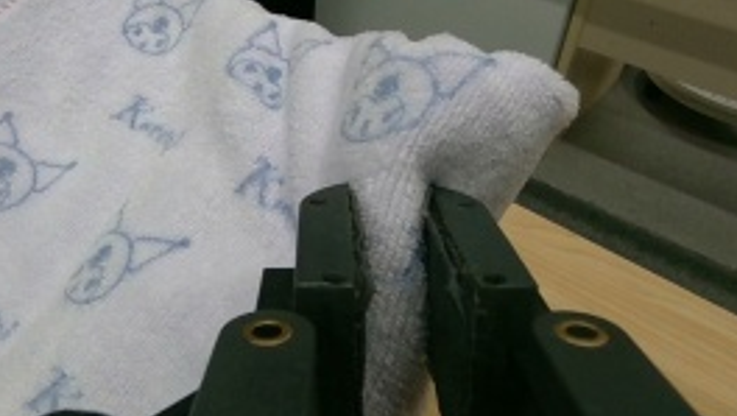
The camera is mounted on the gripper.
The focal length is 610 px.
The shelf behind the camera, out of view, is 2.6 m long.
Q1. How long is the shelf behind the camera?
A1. 2.6 m

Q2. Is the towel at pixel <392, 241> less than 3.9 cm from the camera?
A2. no

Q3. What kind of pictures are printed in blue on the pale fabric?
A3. Cartoon character faces

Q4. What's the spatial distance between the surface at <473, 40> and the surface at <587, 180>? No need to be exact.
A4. roughly 44 cm

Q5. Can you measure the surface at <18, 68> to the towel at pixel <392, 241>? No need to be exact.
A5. roughly 12 cm

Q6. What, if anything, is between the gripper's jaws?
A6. The gripper is holding a white cloth with blue printing on it.

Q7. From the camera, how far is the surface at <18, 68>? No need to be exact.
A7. roughly 16 cm

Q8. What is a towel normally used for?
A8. It is normally used for drying or wiping things.

